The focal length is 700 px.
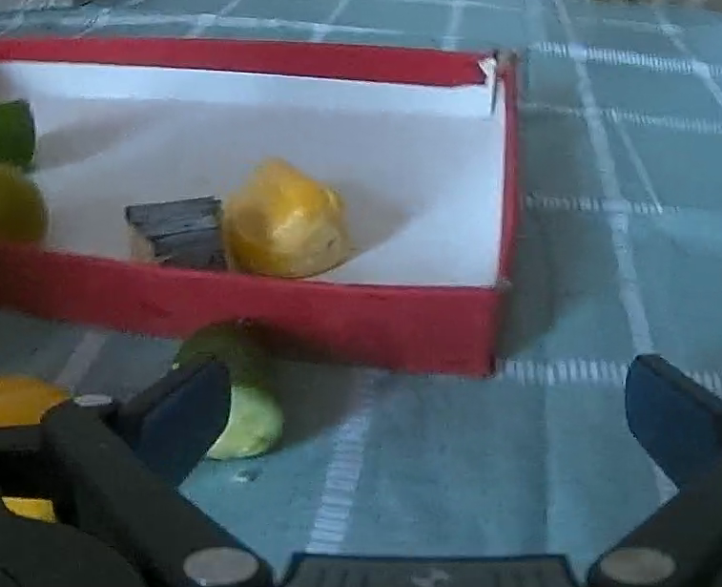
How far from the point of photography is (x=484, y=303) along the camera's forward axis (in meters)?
0.19

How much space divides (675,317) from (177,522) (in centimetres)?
21.3

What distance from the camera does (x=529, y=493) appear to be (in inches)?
7.10

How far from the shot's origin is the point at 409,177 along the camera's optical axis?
0.31 meters

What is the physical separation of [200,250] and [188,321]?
0.074 ft

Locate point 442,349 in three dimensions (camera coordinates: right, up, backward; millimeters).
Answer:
(23, -17, -208)

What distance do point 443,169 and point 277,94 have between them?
108 mm

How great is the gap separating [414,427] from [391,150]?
162 mm

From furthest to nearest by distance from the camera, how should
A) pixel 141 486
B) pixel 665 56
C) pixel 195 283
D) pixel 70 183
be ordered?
pixel 665 56
pixel 70 183
pixel 195 283
pixel 141 486

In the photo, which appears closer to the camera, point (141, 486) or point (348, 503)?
point (141, 486)

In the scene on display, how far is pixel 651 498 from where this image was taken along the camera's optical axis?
176 millimetres

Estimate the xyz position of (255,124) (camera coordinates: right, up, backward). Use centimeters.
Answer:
(-5.4, 8.3, -34.6)

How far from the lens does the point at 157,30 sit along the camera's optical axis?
0.48 m

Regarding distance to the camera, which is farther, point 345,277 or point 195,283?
point 345,277

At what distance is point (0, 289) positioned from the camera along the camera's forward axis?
22.7cm

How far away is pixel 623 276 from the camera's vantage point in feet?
0.84

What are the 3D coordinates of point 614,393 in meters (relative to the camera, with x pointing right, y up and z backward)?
(0.077, -0.032, -0.208)

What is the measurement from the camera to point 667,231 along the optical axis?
281 millimetres

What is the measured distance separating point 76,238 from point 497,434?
0.18 m

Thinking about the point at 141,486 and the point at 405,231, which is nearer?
the point at 141,486

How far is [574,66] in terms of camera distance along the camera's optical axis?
43.7 cm

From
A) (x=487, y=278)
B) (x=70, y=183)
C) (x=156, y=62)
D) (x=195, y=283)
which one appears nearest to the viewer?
(x=195, y=283)
